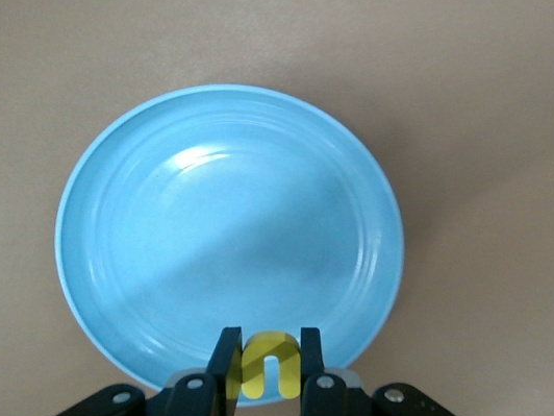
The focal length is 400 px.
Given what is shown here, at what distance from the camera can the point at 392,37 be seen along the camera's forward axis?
8.79 inches

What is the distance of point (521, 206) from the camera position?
0.252 metres

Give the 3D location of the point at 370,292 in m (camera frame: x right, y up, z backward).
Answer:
(0.058, -0.052, -0.248)

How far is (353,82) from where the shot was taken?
0.230 metres

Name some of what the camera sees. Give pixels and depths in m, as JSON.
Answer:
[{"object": "yellow arch", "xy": [255, 363], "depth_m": 0.153}]

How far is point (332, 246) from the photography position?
0.249 metres

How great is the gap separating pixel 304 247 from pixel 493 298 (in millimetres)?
137

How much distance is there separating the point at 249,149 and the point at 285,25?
72mm

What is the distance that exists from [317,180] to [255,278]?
73 millimetres

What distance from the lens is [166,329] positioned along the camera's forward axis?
260 mm

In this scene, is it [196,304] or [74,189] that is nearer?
[74,189]

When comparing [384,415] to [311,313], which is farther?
[311,313]

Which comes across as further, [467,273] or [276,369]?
[467,273]

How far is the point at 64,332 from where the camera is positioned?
0.269 metres

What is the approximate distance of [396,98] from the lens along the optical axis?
23.2 cm

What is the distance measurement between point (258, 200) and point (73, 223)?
105mm

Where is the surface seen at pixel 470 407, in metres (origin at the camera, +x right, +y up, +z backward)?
(0.142, -0.146, -0.292)

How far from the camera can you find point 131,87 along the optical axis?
9.01 inches
